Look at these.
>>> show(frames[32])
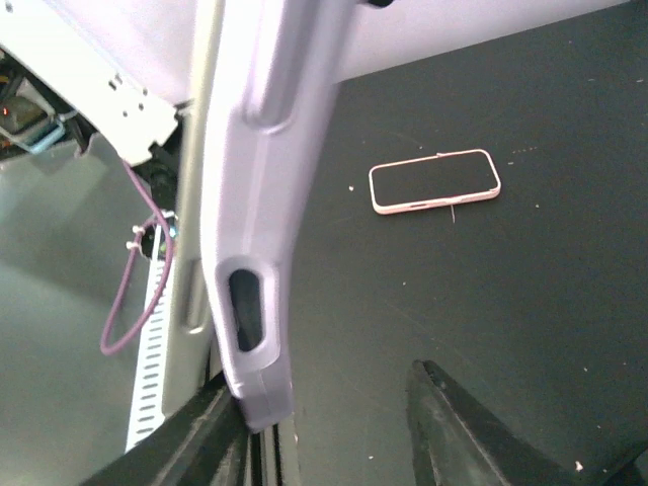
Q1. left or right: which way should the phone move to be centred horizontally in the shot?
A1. Left

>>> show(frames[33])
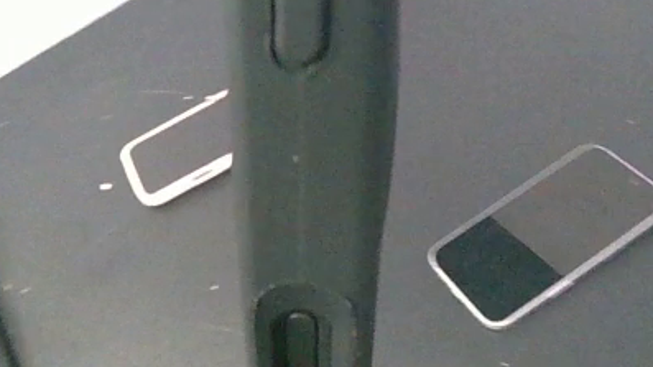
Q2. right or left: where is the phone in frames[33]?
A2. Right

